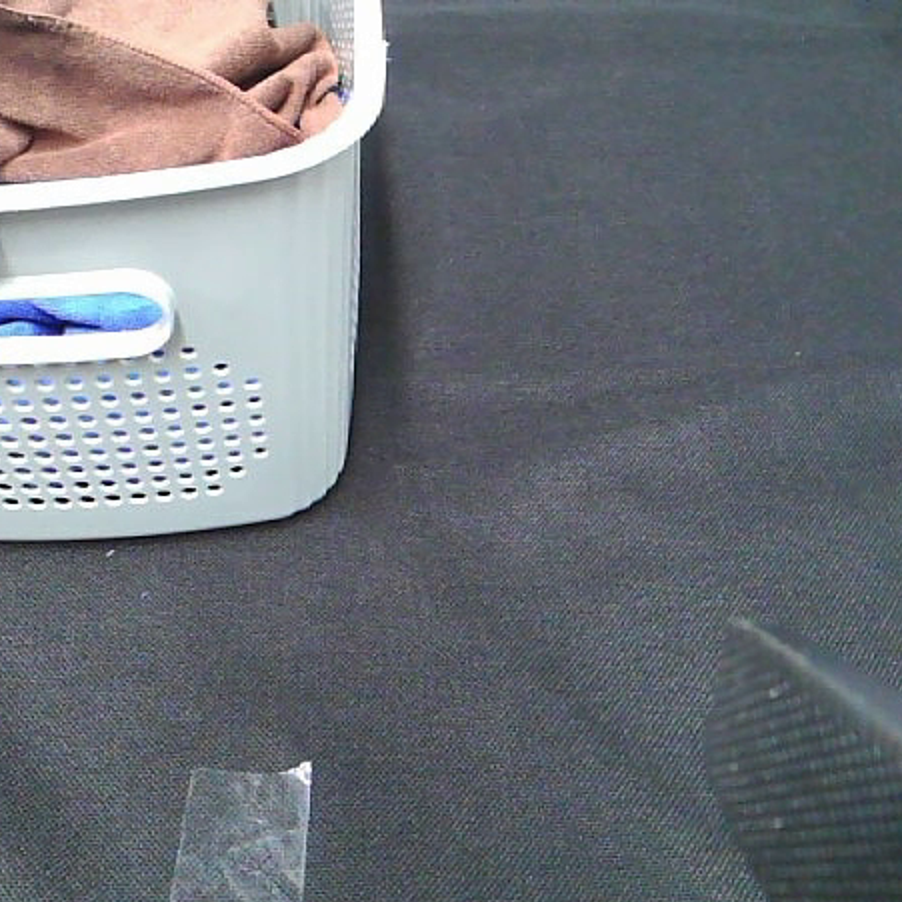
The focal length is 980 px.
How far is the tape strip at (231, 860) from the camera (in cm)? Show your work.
True size ≈ 4.4 cm
Edges: (176, 856), (304, 866)
Size in pixels = √((304 − 176)² + (866 − 856)²) = 128 px
Distance = focal length × true size ÷ size in pixels = 980 × 4.4 ÷ 128 = 33.7 cm
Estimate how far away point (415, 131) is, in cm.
62.7
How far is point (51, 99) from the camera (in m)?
0.468
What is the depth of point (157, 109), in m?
0.467
